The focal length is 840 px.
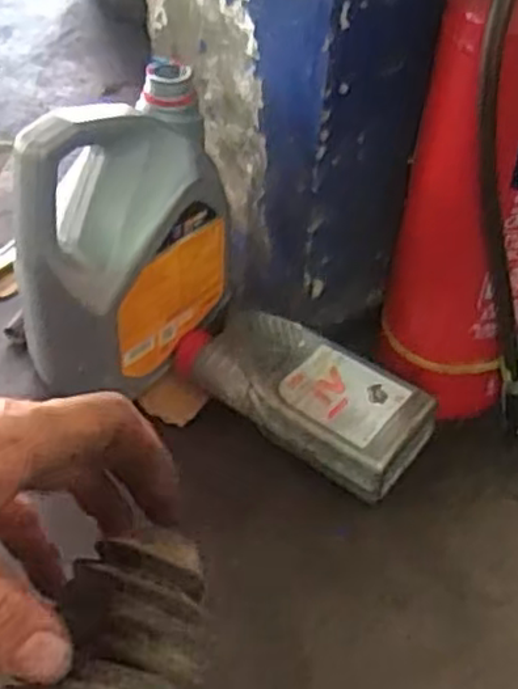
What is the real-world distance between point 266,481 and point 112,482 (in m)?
0.364

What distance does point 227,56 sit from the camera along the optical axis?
0.735 metres

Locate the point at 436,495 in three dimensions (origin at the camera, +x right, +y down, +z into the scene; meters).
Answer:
(0.153, 0.130, 0.733)

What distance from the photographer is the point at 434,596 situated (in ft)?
2.200

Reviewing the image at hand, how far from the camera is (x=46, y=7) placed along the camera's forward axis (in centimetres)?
140.8

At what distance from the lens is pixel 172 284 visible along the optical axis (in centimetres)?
75.8

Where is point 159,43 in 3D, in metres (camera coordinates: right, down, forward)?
(-0.102, -0.306, 0.831)

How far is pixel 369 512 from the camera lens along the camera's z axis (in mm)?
718

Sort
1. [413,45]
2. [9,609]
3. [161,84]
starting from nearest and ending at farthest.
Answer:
[9,609] → [413,45] → [161,84]

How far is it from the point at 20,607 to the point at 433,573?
466 mm

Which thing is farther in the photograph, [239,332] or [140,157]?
[239,332]

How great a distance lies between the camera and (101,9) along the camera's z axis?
1.387 metres

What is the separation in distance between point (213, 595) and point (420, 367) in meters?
0.273

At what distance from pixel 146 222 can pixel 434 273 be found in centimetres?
24.3

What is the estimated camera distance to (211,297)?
81.1cm

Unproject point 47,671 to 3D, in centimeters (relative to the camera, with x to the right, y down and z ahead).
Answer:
(-6.7, 10.4, 28.4)

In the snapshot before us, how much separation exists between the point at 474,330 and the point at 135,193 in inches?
12.14

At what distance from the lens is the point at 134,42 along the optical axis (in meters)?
1.334

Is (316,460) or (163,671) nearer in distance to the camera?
(163,671)

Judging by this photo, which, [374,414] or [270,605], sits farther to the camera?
[374,414]

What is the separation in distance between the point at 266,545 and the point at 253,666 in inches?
3.73

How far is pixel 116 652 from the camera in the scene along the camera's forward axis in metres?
0.307

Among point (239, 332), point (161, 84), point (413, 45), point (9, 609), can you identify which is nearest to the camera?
point (9, 609)
